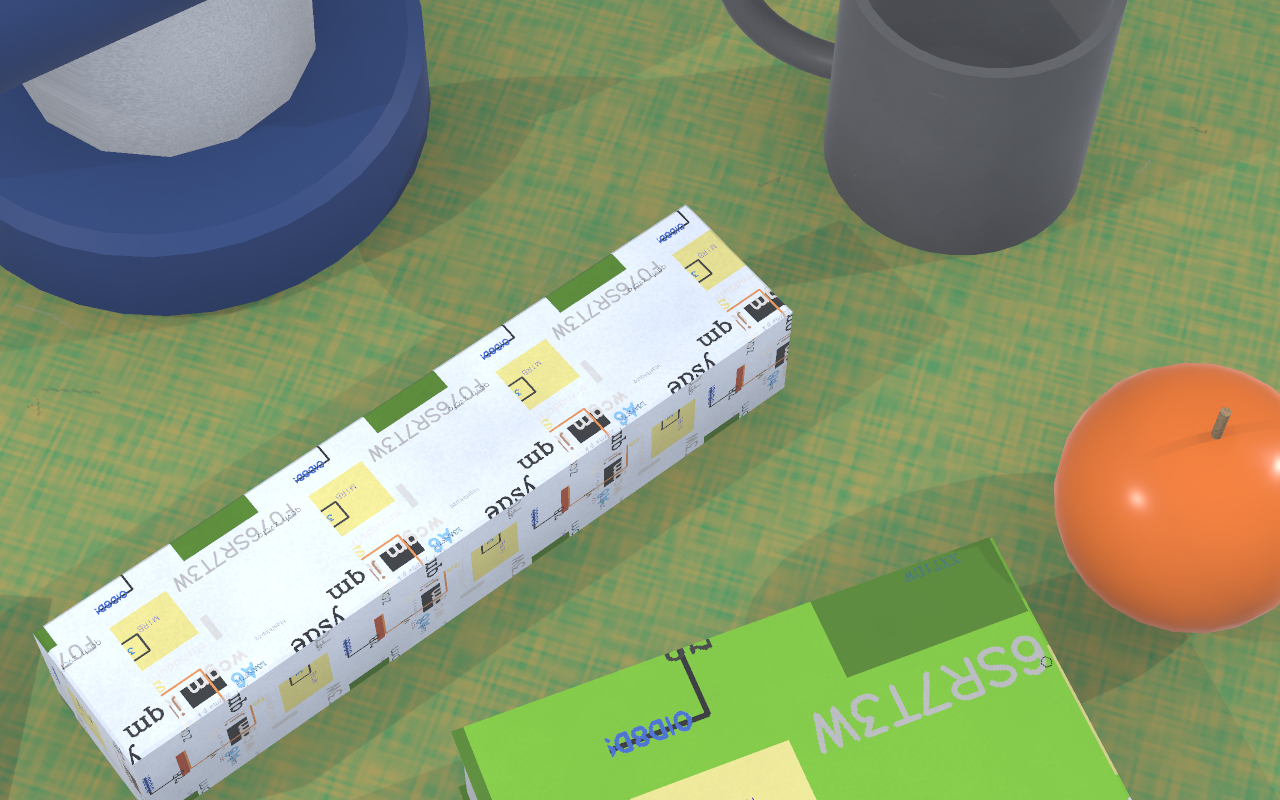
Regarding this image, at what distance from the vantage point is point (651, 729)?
1.877 ft

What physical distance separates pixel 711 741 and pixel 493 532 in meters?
0.074

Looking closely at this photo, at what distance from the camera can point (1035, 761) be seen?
569 millimetres

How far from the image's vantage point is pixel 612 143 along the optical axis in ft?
2.286

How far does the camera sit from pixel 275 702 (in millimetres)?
589

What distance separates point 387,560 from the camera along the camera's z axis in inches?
23.18

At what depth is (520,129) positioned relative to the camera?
69.9 cm

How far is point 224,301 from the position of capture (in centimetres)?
66.0

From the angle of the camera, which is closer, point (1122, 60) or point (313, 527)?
point (313, 527)

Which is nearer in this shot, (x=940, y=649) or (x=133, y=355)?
(x=940, y=649)

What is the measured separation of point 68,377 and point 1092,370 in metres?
0.264

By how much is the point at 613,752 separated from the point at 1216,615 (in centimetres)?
14.3

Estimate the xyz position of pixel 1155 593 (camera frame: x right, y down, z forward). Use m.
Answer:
(0.118, 0.044, 0.587)

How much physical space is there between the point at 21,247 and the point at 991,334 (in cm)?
25.0

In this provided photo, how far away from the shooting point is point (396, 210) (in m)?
0.685

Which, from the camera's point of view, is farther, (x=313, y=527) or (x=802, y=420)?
(x=802, y=420)

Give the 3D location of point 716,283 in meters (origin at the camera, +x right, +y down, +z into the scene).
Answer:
(0.019, -0.029, 0.629)
